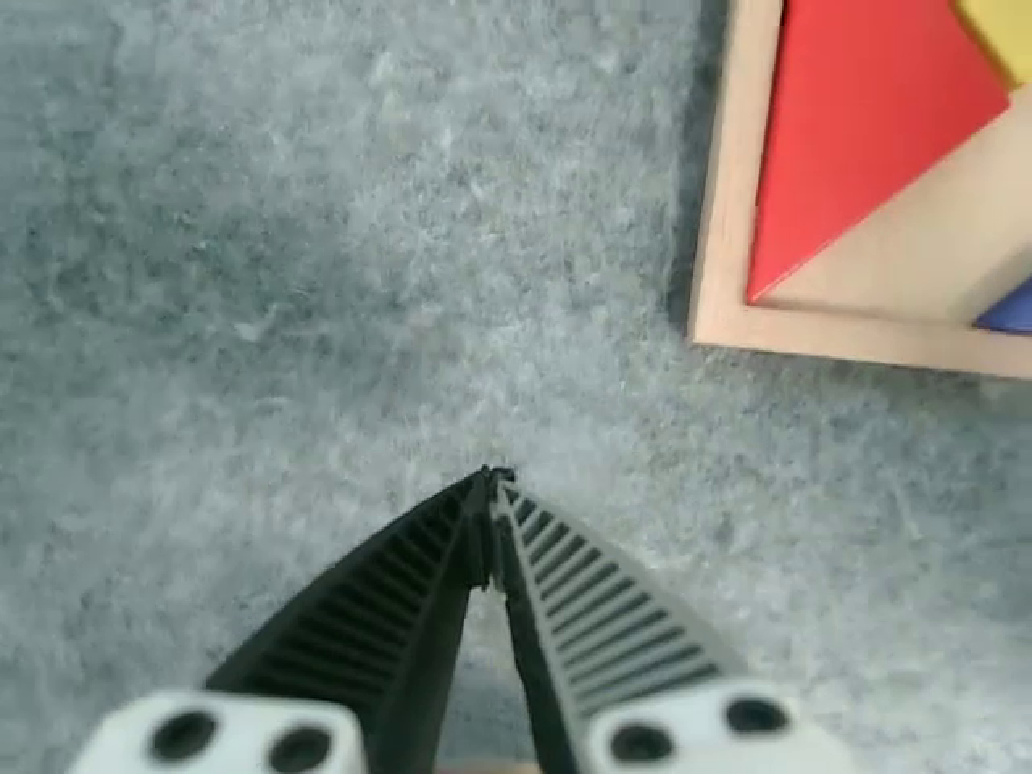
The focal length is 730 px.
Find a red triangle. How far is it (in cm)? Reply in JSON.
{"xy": [887, 84], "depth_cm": 15.5}
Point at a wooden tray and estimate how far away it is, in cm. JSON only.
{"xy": [721, 321], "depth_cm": 16.4}
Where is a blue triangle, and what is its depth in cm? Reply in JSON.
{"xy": [1011, 315], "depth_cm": 16.1}
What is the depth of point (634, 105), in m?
0.168
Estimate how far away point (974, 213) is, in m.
0.165
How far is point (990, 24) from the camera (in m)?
0.152
